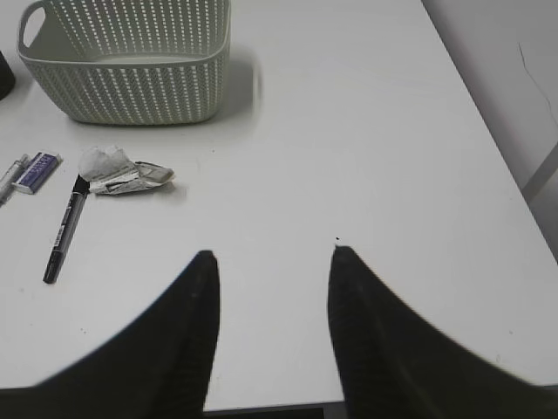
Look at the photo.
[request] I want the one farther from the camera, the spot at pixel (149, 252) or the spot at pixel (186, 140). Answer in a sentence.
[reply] Checking the spot at pixel (149, 252) against the spot at pixel (186, 140), the farther from the camera turns out to be the spot at pixel (186, 140).
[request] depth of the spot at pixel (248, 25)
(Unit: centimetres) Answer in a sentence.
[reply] Along the camera's viewing axis, the spot at pixel (248, 25) is 59.1 centimetres out.
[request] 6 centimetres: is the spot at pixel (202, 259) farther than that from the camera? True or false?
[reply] True
